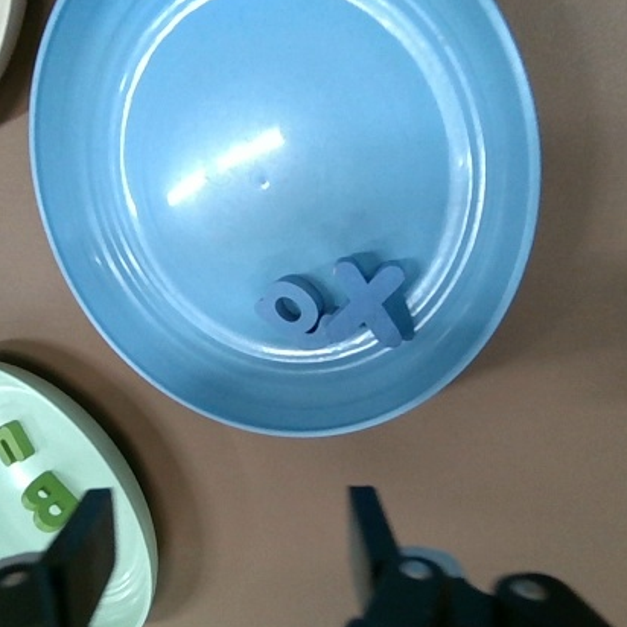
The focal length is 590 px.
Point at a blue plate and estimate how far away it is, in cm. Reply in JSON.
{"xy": [271, 102], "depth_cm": 21.5}
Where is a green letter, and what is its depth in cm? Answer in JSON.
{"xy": [50, 504], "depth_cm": 34.7}
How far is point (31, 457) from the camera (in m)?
0.35
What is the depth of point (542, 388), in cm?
21.1
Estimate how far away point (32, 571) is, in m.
0.11
